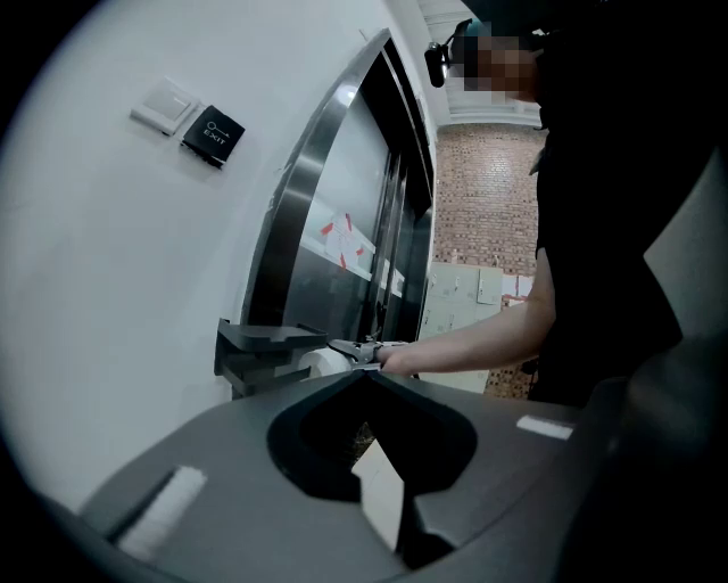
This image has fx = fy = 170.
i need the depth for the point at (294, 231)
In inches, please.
About 12.8 in.
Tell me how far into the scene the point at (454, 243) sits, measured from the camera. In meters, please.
About 2.401 m.
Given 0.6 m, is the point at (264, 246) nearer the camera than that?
Yes.
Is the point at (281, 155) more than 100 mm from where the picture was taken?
Yes.
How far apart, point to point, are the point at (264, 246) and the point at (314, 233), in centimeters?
About 44.1 cm.
